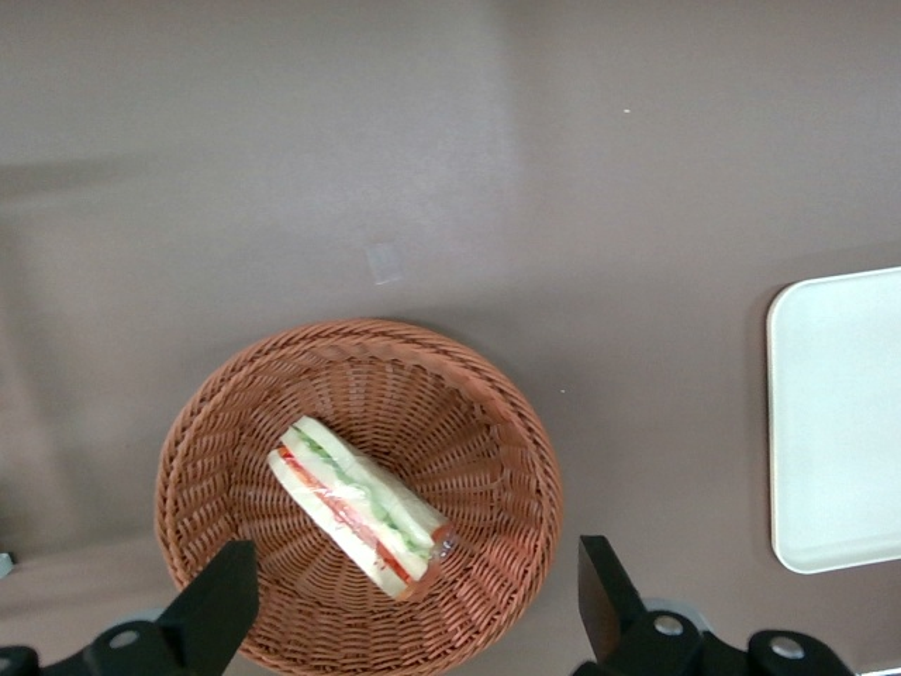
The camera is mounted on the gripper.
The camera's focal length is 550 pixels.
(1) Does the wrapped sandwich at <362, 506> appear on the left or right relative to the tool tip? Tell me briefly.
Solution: Easy: left.
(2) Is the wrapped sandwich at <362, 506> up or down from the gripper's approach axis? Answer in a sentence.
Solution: Move down.
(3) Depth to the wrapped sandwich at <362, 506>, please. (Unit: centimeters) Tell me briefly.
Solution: Depth: 36.2 centimetres.
